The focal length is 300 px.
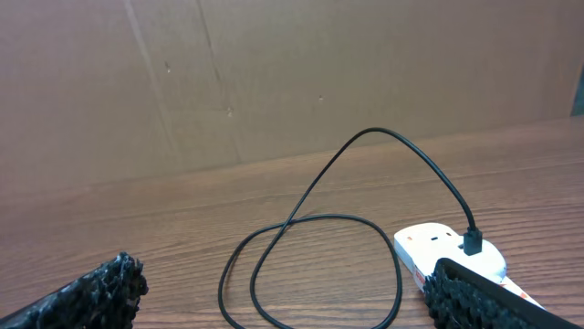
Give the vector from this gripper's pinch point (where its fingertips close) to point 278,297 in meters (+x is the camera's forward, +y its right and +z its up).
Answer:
(0.219, -0.011, -0.108)

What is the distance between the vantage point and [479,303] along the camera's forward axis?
2.82 inches

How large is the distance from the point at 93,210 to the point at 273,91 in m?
0.436

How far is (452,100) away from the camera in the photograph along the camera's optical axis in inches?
22.90

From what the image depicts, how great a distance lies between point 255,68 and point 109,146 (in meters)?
0.388

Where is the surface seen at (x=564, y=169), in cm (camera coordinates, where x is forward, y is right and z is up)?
(42.0, 39.4, -0.9)

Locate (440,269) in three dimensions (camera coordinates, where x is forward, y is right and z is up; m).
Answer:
(0.090, 0.046, -0.032)

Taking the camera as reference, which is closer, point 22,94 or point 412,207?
point 412,207

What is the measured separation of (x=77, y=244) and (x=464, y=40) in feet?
2.511

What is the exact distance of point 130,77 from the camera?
23.94 inches

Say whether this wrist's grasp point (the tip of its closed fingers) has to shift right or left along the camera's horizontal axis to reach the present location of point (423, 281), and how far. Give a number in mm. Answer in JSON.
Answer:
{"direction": "right", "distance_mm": 114}

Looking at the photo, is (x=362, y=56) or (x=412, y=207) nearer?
(x=412, y=207)

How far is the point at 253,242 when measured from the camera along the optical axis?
0.405 m

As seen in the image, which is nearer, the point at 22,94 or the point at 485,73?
the point at 485,73

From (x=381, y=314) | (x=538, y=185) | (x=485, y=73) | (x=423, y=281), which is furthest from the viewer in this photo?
(x=485, y=73)

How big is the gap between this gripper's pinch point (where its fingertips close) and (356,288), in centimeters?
24.1

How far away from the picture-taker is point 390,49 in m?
0.552

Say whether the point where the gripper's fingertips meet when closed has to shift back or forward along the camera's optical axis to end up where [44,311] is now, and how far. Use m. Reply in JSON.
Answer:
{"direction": "back", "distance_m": 0.034}

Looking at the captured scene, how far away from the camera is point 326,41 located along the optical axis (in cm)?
55.4

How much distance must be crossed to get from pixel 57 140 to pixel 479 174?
33.90 inches

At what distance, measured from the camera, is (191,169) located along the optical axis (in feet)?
2.241

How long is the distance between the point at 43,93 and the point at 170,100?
0.931 ft

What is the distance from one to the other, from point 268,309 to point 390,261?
141 millimetres

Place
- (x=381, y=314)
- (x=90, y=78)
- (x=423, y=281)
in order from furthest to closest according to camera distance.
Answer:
(x=90, y=78)
(x=381, y=314)
(x=423, y=281)

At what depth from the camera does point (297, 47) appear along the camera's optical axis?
22.16 inches

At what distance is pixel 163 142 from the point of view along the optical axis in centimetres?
66.1

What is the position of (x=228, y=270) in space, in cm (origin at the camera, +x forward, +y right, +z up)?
(36.7, -7.5, -13.2)
